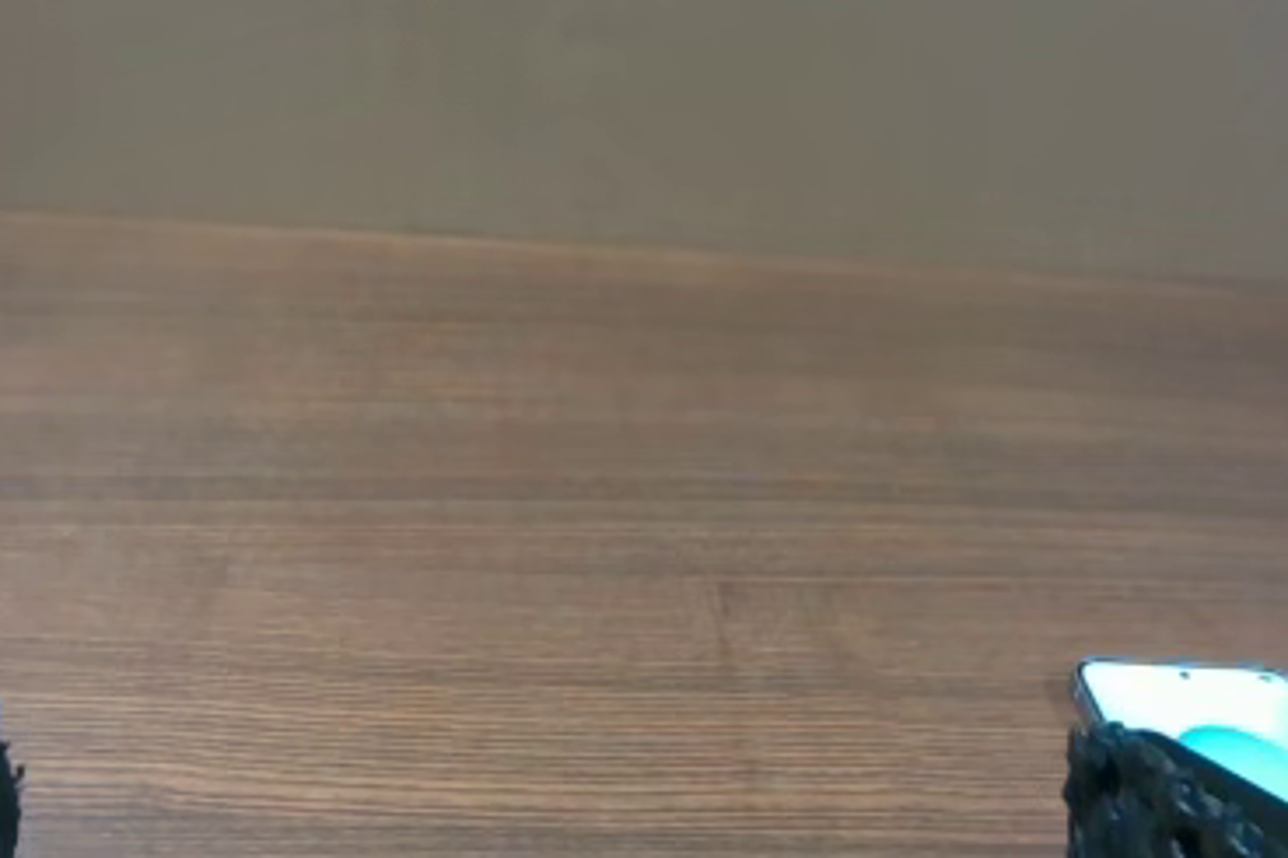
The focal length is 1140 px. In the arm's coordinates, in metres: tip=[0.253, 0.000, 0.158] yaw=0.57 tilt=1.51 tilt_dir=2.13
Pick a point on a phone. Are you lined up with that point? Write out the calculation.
Phone: at (1237, 712)
Going straight down, the gripper lands: below the picture
Gap right in the picture ≈ 0.216 m
Gap up in the picture ≈ 0.178 m
Picture right, in the arm's axes = (cos(yaw), sin(yaw)) = (cos(0.57), sin(0.57)) = (0.842, 0.540)
Picture up, in the arm's axes = (-sin(yaw), cos(yaw)) = (-0.540, 0.842)
Move = gap right * picture right + gap up * picture up = 0.216 * (0.842, 0.540) + 0.178 * (-0.540, 0.842) = (0.086, 0.267) m
New position = tip + move = (0.253, 0.000) + (0.086, 0.267) = (0.339, 0.267) m
Distance to move = sqrt(0.086^2 + 0.267^2) = 0.281 m
Lined up (within 0.02 m)? 0.281 >= 0.02, so no
